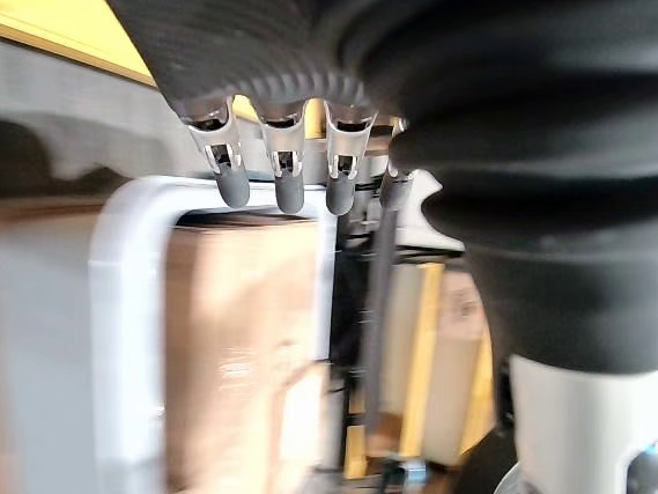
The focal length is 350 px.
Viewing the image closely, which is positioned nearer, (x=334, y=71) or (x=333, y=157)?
(x=334, y=71)

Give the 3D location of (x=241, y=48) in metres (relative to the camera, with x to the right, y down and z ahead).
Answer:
(-0.018, -0.040, 0.072)

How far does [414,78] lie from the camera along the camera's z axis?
0.183ft

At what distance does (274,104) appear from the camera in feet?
0.328

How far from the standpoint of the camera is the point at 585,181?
0.158ft

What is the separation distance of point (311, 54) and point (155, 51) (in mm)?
33

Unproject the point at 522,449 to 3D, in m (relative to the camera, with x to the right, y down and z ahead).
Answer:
(0.045, 0.048, 0.082)

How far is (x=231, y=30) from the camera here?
68 millimetres

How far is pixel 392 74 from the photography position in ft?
0.191

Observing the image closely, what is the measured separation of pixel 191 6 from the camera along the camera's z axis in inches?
2.50

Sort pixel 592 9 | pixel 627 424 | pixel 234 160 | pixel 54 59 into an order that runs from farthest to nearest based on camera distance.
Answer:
pixel 54 59 → pixel 234 160 → pixel 627 424 → pixel 592 9

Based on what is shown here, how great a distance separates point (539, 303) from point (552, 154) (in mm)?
28

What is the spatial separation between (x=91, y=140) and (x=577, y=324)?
0.831m

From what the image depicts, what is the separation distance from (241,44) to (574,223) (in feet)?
0.219

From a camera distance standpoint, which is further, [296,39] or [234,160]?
[234,160]

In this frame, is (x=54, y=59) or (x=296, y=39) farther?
(x=54, y=59)

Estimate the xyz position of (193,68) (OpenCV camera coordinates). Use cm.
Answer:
(-3.0, -3.9, 7.9)

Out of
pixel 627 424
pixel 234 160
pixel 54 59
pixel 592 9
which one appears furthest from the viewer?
pixel 54 59

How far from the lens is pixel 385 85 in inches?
2.43

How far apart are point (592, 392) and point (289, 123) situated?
11.9cm

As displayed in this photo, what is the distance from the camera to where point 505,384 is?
0.257ft

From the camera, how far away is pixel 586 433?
2.63 inches
